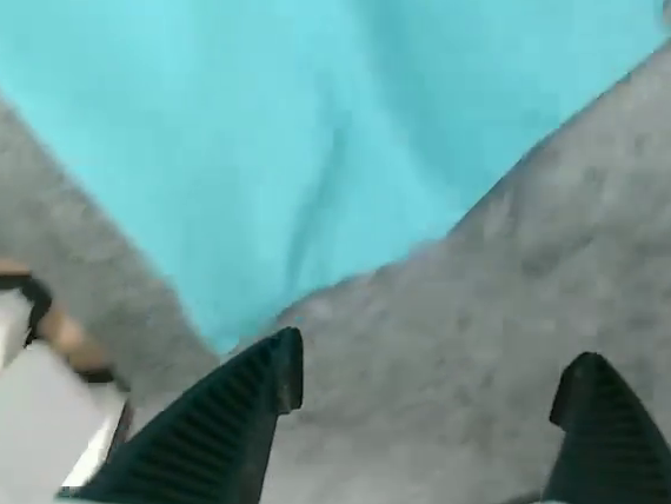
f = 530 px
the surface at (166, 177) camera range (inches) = 7.4
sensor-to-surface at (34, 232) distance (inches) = 8.1
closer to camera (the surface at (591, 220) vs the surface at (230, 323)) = surface at (591, 220)
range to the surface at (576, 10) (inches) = 5.8
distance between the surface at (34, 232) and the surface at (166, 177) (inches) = 2.4
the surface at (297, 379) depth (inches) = 5.0
